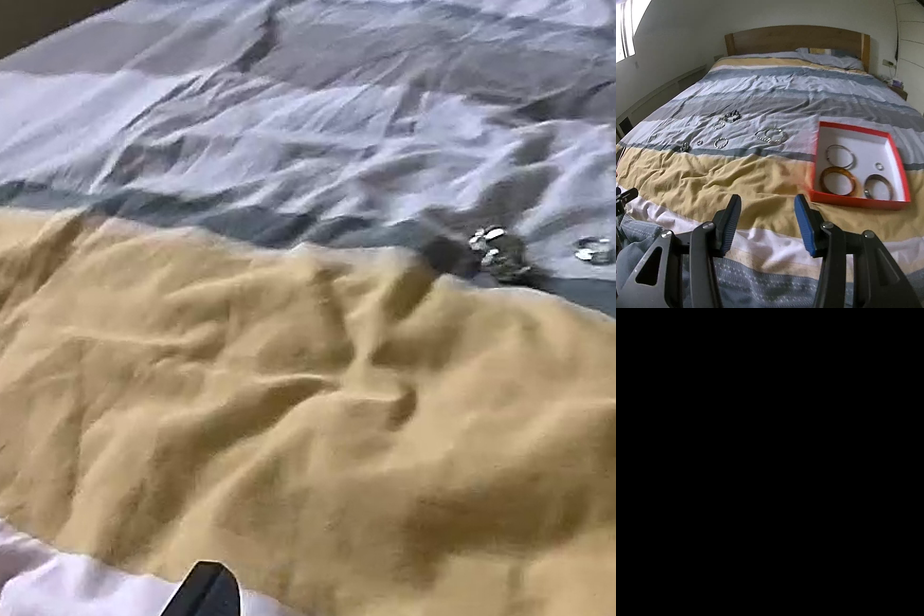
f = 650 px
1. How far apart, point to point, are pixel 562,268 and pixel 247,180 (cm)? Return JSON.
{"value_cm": 18.1}
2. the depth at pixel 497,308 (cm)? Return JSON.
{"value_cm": 27.5}
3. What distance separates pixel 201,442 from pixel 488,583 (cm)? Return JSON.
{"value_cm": 11.8}
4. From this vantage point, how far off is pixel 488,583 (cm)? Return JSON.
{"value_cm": 18.8}
